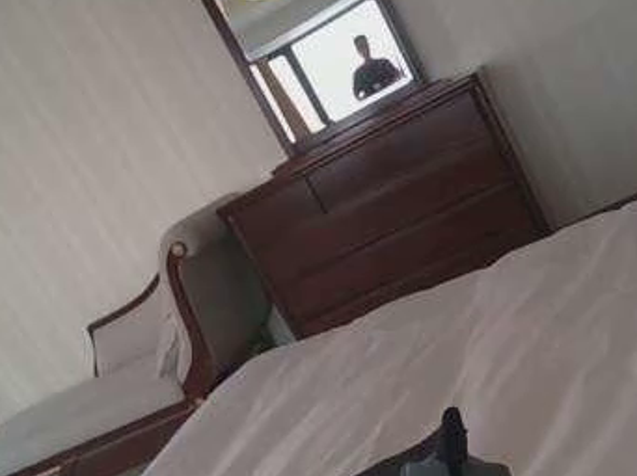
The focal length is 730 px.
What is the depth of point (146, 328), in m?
3.558
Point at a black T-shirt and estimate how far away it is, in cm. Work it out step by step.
Location: (377, 75)
Edge pixels: (354, 85), (394, 65)
Apparent size = √((394 - 354)² + (85 - 65)²) = 45 px
Real size ≈ 19.1 cm
Depth = focal length · real size / apparent size = 730 · 19.1 / 45 = 309.8 cm
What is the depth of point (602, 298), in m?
0.919
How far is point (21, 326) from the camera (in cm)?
383.7
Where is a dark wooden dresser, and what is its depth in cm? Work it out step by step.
Location: (414, 199)
Edge pixels: (263, 276), (511, 147)
Apparent size = √((511 - 263)² + (276 - 147)²) = 280 px
Real size ≈ 112.5 cm
Depth = focal length · real size / apparent size = 730 · 112.5 / 280 = 293.3 cm
